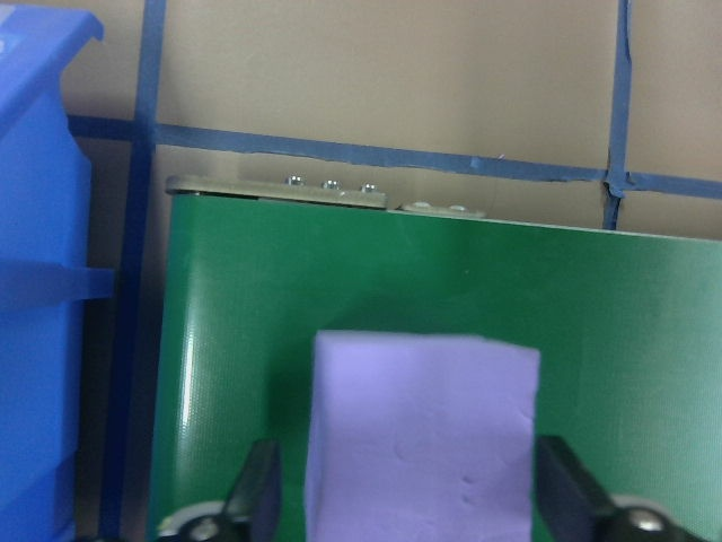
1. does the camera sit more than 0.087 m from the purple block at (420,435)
yes
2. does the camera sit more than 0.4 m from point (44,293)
no
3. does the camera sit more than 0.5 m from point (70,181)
no
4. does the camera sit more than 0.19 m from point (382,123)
yes
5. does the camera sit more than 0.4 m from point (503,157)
no
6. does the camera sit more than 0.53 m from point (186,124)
no
